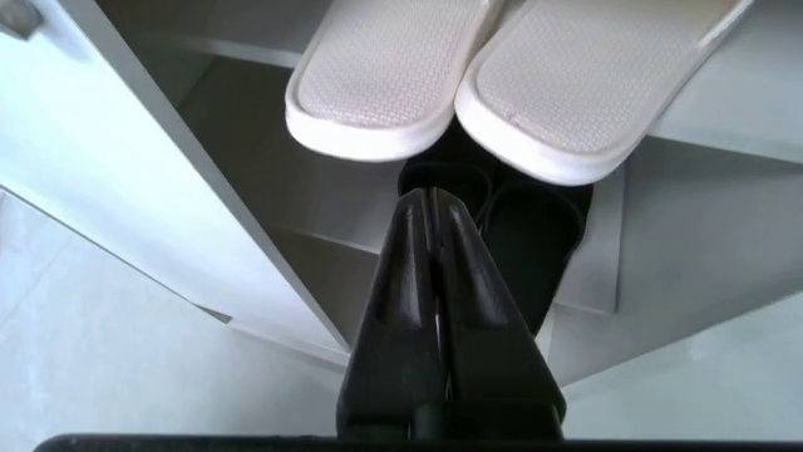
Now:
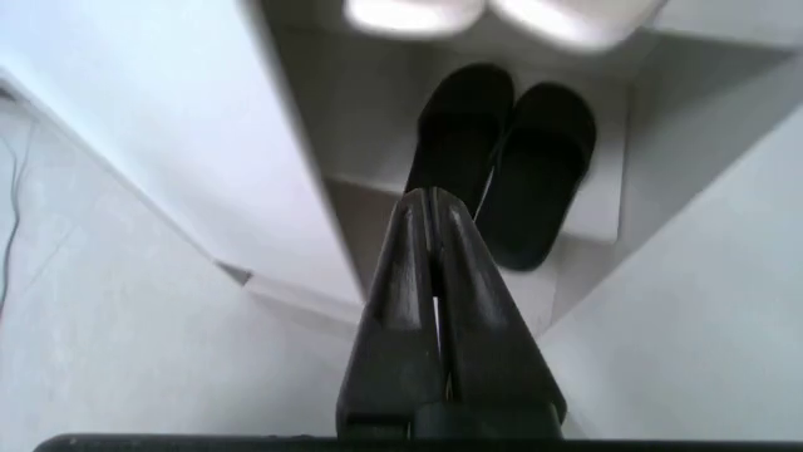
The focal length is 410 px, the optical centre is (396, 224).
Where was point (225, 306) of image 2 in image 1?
[210, 340]
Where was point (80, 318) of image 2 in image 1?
[61, 351]
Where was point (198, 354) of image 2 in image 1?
[182, 391]
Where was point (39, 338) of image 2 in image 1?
[18, 372]
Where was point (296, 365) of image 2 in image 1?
[283, 404]
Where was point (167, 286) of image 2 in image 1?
[151, 318]
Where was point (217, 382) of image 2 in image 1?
[201, 420]
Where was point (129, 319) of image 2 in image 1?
[111, 353]
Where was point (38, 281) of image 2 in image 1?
[18, 312]
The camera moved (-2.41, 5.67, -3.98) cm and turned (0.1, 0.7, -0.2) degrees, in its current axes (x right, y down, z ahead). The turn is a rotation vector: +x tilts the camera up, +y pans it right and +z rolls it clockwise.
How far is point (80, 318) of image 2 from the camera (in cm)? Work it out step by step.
Same point in image 1: (61, 351)
Lens distortion: small
With the camera's turn undone = (61, 351) rotated by (-0.1, -0.7, 0.2) degrees = (52, 352)
Disparity in y = 352 - 318 = 34 px
Pixels from centre = 352 - 224 = 128 px
Depth = (focal length · move down - pixels from centre · move ahead) / disparity = (410 · 5.67 - 128 · (-3.98)) / 34 = (2324.7 - (-509.44)) / 34 = 2834.14 / 34 = 83.4 cm
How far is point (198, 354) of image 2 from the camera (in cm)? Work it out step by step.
Same point in image 1: (182, 391)
Lens distortion: small
With the camera's turn undone = (182, 391) rotated by (-0.1, -0.7, 0.2) degrees = (175, 392)
Disparity in y = 392 - 354 = 38 px
Pixels from centre = 392 - 224 = 168 px
Depth = (focal length · move down - pixels from centre · move ahead) / disparity = (410 · 5.67 - 168 · (-3.98)) / 38 = (2324.7 - (-668.64)) / 38 = 2993.34 / 38 = 78.8 cm
